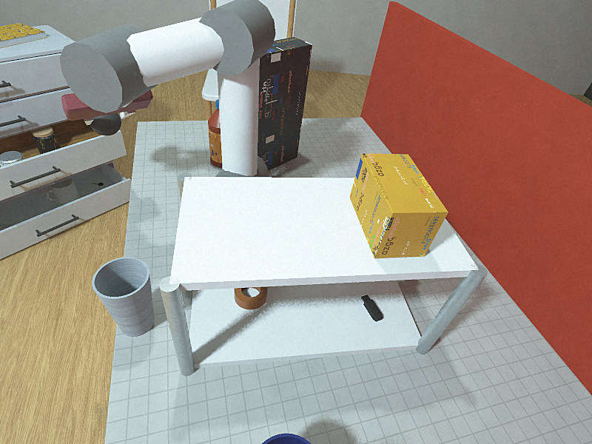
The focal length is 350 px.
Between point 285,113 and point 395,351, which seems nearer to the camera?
point 395,351

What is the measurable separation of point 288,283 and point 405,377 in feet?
0.903

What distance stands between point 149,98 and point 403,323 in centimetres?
57.4

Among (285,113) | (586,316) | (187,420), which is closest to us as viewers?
(187,420)

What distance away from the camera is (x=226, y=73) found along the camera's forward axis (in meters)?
0.503

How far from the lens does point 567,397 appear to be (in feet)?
1.766

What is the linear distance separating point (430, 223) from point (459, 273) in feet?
0.285

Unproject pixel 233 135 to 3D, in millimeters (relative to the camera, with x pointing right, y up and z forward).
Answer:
(-104, 145, 584)

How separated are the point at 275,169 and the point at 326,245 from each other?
494 mm

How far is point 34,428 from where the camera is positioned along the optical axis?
973 mm

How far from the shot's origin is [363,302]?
0.608m

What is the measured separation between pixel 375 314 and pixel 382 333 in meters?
0.032

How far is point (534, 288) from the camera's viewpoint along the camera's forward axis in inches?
24.42

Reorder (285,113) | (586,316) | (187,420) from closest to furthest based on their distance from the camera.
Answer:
(187,420)
(586,316)
(285,113)

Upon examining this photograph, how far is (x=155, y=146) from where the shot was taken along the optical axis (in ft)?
2.972

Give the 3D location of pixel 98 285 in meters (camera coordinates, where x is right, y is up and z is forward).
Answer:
(-0.266, -0.085, 0.472)

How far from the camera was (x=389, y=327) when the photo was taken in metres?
0.577

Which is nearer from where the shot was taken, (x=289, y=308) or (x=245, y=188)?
(x=245, y=188)

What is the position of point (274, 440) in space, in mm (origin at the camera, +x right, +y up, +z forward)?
(-23, -230, 368)

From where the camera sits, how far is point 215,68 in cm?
50.3

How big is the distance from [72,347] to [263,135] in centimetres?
96.1

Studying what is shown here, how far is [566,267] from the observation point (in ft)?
1.845
